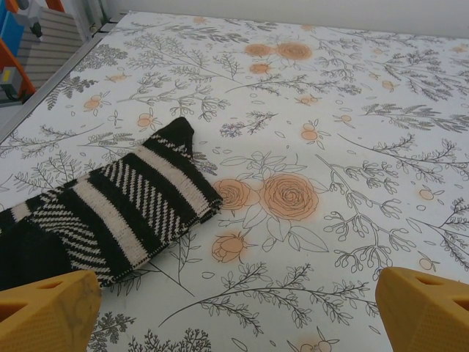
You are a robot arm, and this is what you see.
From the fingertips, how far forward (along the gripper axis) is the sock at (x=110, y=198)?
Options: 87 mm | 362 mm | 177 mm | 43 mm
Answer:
87 mm
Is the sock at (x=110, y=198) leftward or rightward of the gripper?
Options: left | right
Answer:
left
